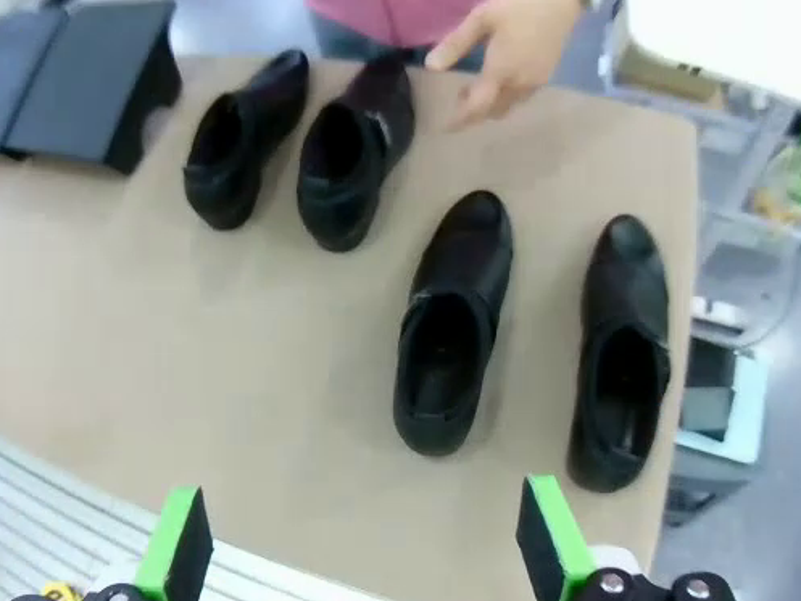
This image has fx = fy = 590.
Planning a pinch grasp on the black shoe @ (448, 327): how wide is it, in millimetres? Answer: ~75 mm
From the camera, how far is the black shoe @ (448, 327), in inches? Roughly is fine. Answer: ~20 in
